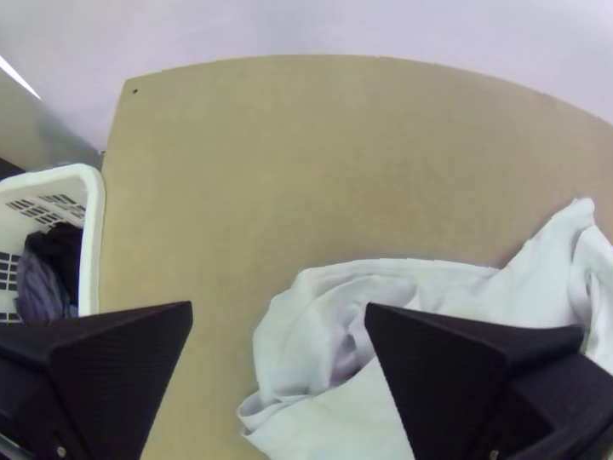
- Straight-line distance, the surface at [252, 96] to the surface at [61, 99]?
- ~55.3 cm
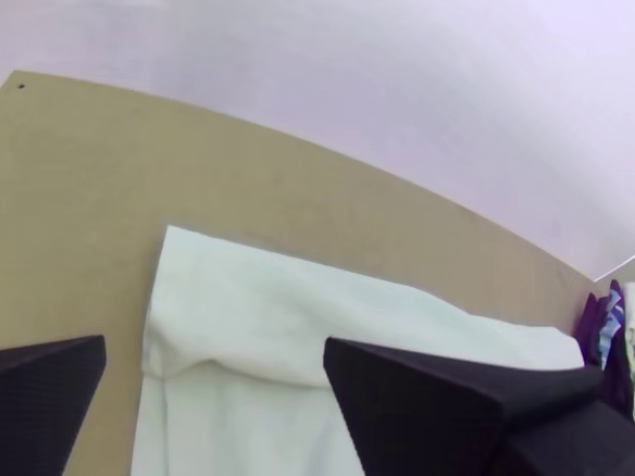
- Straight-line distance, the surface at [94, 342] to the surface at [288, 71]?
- ~45.8 cm
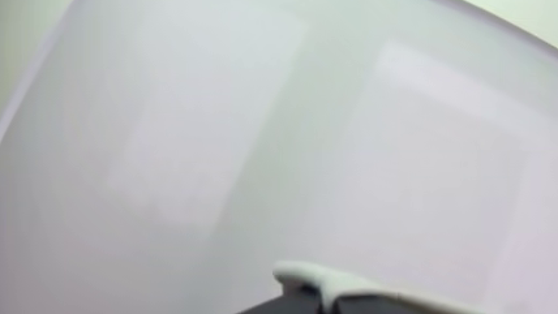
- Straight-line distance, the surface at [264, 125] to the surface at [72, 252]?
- ~41.0 cm
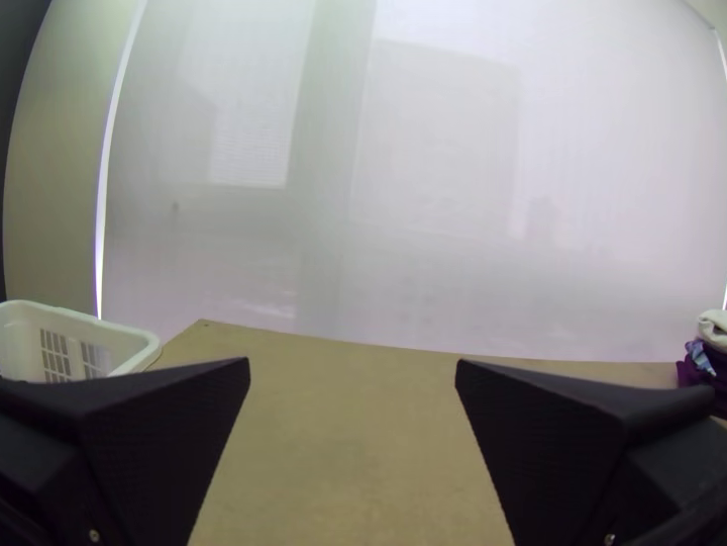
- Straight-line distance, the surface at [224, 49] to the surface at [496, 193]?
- ~64.5 cm
